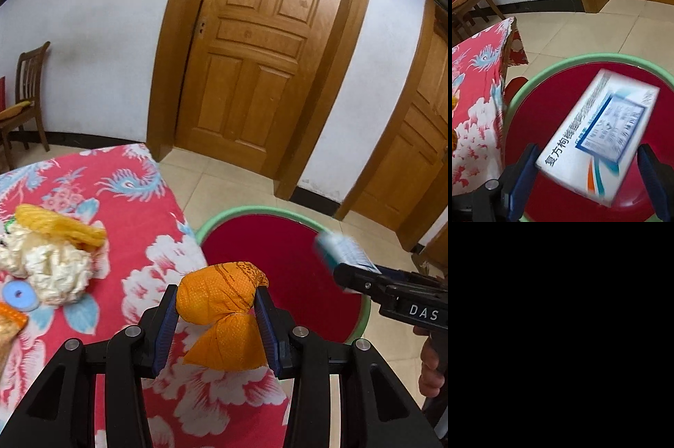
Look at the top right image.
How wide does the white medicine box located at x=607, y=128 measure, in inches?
1.8 in
